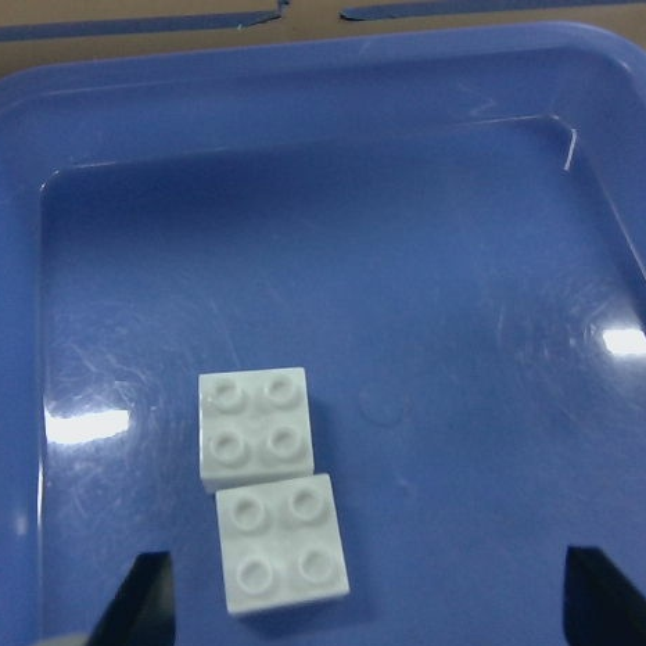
Question: need width of the block seen at (279, 527)
Measure in cm. Leave out the unit.
Answer: 3.2

